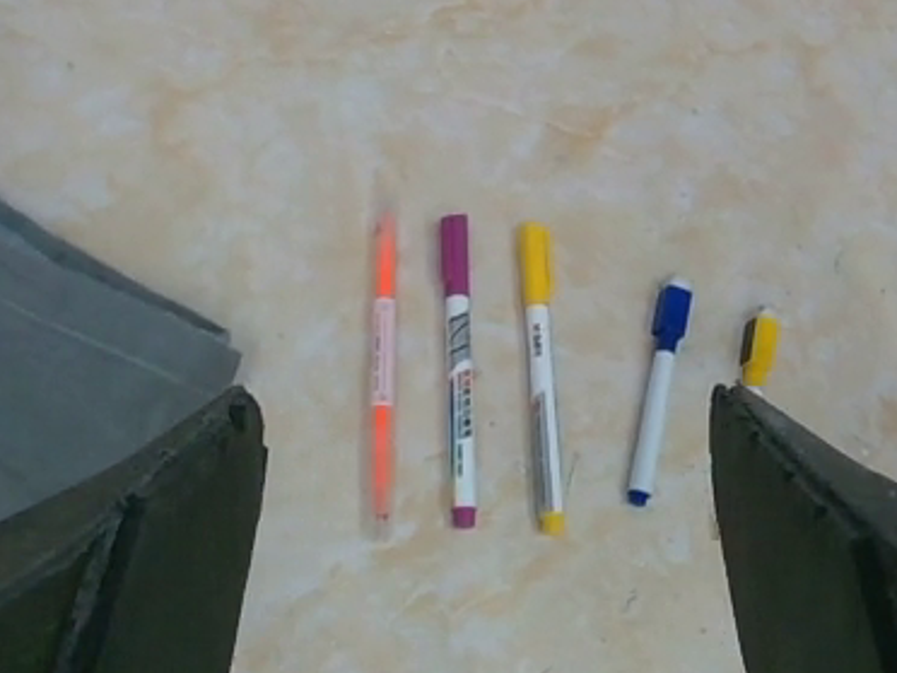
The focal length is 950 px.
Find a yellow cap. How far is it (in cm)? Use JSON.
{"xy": [534, 242], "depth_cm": 43.3}
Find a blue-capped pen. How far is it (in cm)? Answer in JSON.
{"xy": [673, 302], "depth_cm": 43.6}
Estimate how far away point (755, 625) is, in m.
0.121
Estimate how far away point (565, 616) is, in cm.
37.8
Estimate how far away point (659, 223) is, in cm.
46.6
